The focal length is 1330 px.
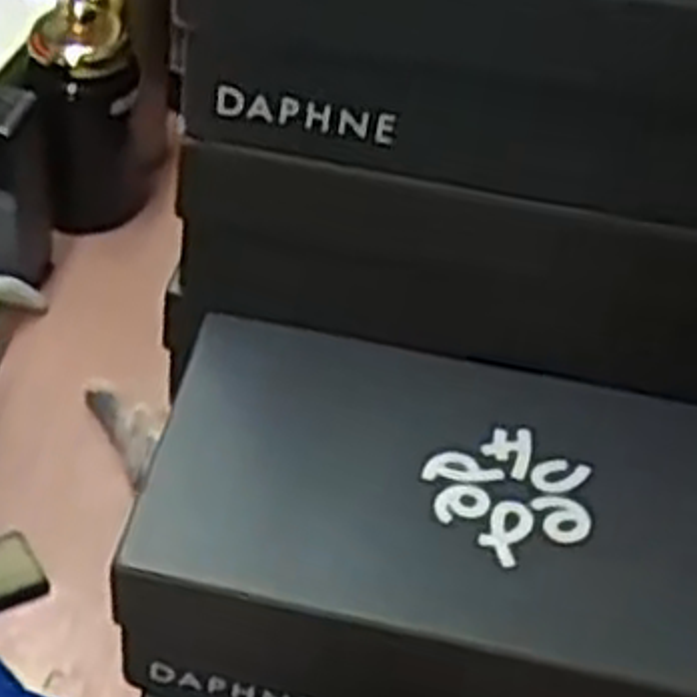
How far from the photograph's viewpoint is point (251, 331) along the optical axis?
61.6 centimetres

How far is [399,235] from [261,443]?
0.345 ft

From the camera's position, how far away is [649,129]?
517 mm

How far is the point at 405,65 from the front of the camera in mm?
514

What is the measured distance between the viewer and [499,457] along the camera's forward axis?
1.891ft

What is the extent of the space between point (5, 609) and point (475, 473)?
29.2cm

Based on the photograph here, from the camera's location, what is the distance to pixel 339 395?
603mm

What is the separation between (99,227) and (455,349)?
0.403 metres

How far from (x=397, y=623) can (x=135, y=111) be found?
489 millimetres

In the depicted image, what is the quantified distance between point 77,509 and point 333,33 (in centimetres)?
36.4

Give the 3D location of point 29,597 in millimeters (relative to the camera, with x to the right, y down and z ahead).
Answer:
(-176, 137, 711)

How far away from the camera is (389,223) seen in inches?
22.58

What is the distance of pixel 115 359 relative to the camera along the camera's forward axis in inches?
33.07

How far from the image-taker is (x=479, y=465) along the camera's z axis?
1.866 ft

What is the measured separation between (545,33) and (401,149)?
0.244ft

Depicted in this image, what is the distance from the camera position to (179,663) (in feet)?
1.827

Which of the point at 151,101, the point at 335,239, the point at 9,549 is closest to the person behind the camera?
the point at 335,239

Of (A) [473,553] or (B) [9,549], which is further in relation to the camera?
(B) [9,549]

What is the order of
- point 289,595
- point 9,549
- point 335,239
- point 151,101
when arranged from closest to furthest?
point 289,595
point 335,239
point 9,549
point 151,101

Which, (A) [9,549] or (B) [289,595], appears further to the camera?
(A) [9,549]

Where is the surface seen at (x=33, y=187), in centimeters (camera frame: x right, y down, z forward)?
(-21.0, -10.7, 88.4)

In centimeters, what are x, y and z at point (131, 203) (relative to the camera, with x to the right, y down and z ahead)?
(-15.3, -10.1, 94.1)
